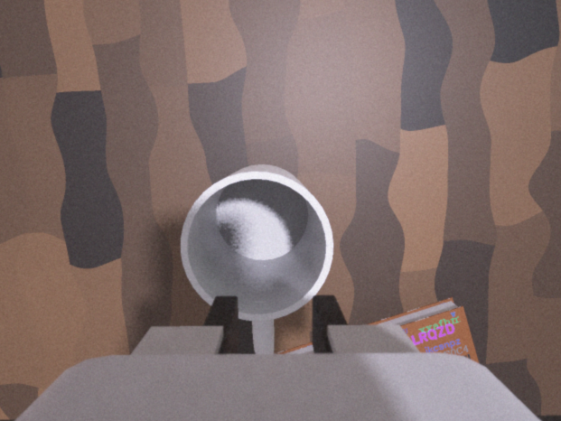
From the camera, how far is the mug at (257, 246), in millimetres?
Estimated at 277 mm.
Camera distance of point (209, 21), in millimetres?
261 mm.
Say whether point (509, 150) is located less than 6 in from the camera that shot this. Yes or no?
No.
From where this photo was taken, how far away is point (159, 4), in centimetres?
Its depth is about 25.9 cm.
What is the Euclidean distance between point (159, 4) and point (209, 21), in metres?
It's about 0.032 m.
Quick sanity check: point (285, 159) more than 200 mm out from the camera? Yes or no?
Yes.
